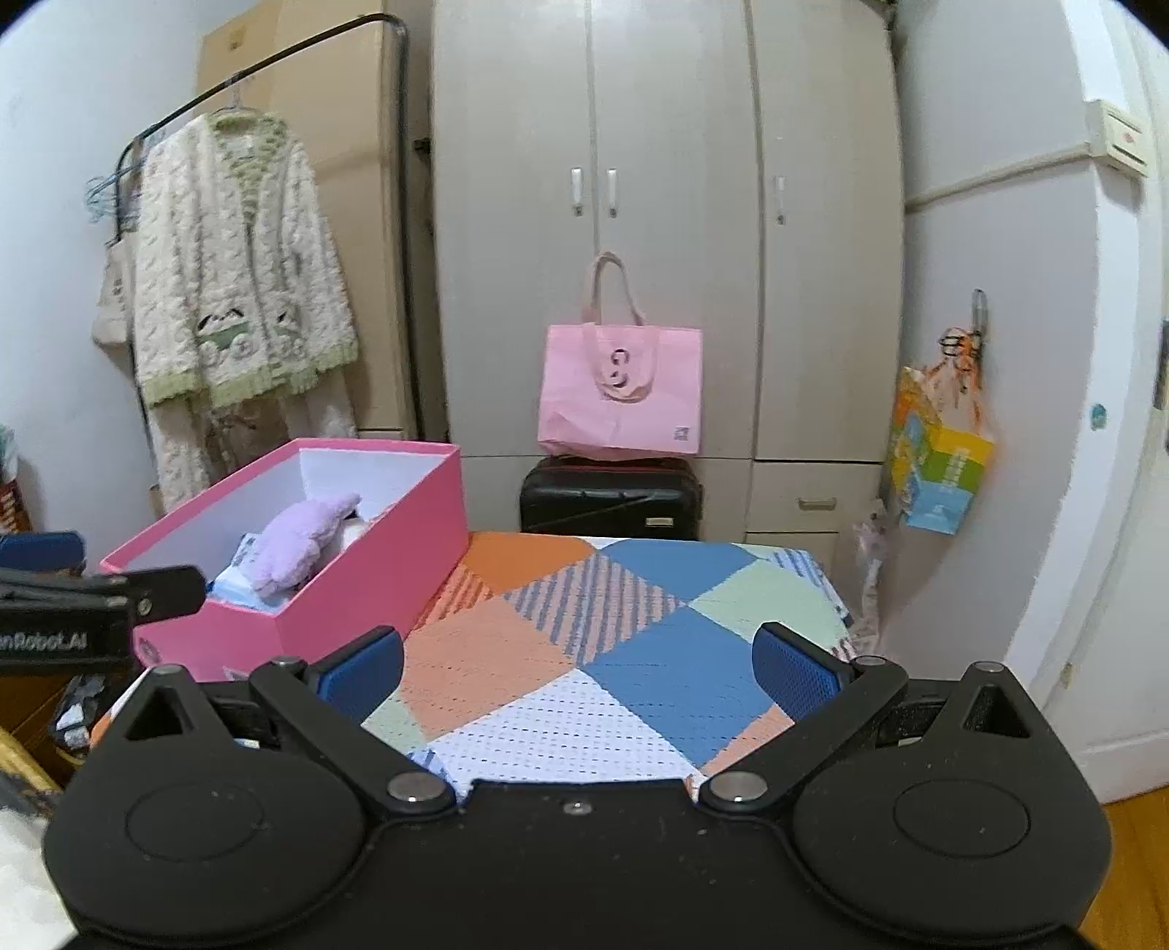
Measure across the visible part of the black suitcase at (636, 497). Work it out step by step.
True size ≈ 35.5 cm
Edge pixels: (519, 496), (701, 499)
Size in the image = √((701 - 519)² + (499 - 496)²) = 182 px
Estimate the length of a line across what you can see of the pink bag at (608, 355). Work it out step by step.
True size ≈ 31.2 cm
Edge pixels: (546, 353), (701, 359)
Size in the image = √((701 - 546)² + (359 - 353)²) = 155 px
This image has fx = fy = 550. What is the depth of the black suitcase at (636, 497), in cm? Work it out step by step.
Distance = focal length × true size / size in the image = 550 × 35.5 / 182 = 107.3 cm
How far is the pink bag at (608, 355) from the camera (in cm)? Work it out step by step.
Distance = focal length × true size / size in the image = 550 × 31.2 / 155 = 110.7 cm
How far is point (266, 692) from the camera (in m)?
0.073
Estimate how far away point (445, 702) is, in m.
0.355
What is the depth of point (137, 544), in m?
0.334
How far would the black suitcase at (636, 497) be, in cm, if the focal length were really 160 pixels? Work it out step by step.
Distance = focal length × true size / size in the image = 160 × 35.5 / 182 = 31.2 cm
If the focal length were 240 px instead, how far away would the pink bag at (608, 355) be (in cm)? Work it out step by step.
Distance = focal length × true size / size in the image = 240 × 31.2 / 155 = 48.3 cm
